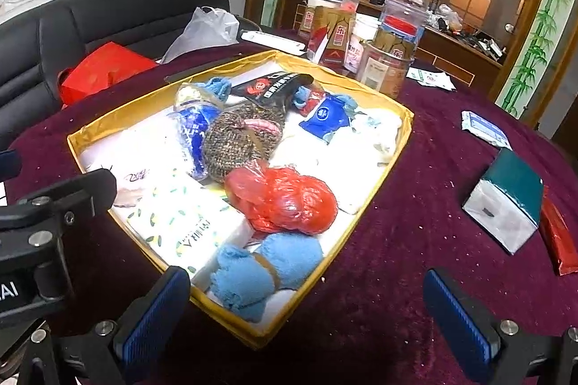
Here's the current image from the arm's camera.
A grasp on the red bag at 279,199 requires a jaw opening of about 4.1 cm.
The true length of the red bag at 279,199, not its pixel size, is 7.1 cm.
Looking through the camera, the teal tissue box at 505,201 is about 23.4 cm away.
